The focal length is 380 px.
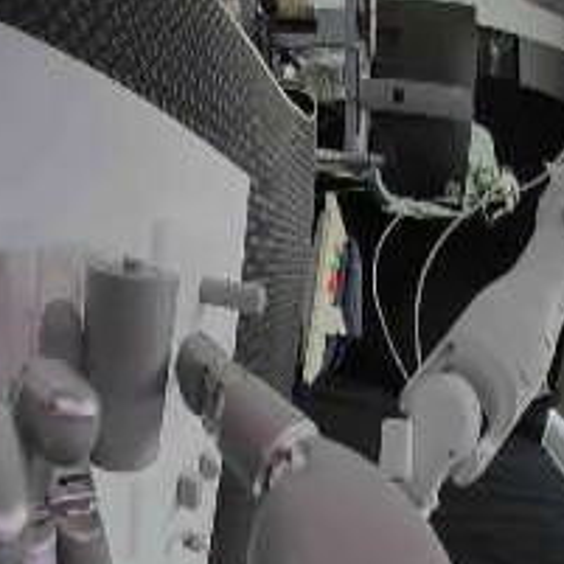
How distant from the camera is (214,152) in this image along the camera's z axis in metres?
0.281

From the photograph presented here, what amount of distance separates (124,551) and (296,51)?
1353mm

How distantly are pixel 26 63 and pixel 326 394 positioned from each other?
1.975 metres

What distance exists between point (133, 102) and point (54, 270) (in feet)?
0.283

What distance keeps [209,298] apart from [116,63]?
13.1 centimetres

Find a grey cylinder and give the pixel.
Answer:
[133,363]

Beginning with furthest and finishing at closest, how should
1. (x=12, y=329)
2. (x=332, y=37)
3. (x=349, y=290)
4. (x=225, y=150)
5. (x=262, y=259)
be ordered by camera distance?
1. (x=349, y=290)
2. (x=332, y=37)
3. (x=262, y=259)
4. (x=225, y=150)
5. (x=12, y=329)

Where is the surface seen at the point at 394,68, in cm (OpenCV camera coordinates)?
(38.9, -54.9, 122.3)

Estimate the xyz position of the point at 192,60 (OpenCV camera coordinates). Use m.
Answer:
(-0.050, -0.122, 0.245)

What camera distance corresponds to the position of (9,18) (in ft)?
0.344

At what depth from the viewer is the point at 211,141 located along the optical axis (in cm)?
28.0

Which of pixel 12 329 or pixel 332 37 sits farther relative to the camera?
pixel 332 37

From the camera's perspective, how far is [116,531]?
18.4cm

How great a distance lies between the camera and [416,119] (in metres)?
1.225

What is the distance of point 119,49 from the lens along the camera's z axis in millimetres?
169

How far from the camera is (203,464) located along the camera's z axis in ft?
0.928

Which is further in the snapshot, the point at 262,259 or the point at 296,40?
the point at 296,40

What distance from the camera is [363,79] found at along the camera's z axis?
3.937 feet
